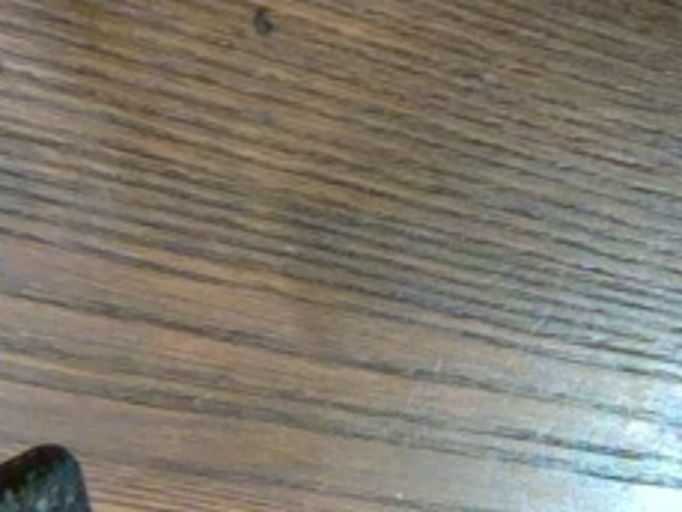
Operator: What's the range from the camera to the spot at pixel 302,168? In centimeters, please.
Robot: I'd say 11.5 cm.
Operator: How far is the spot at pixel 415,224 from me, looking through this camera? In centimeters, please.
Robot: Depth: 11.7 cm.
Operator: how much deeper in the frame is the spot at pixel 561,504 than the spot at pixel 480,19
In centimeters, please.
Robot: 3.1 cm farther.
